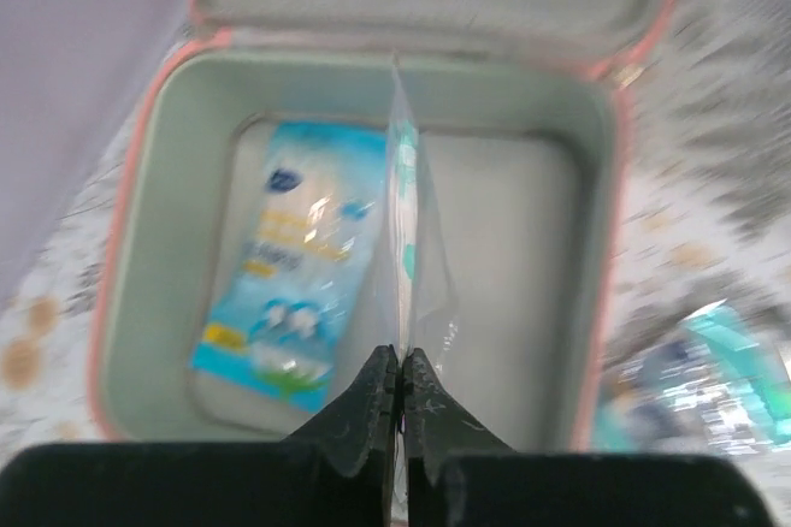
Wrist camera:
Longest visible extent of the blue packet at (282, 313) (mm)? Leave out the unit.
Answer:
174
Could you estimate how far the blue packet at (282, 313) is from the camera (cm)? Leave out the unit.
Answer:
31.4
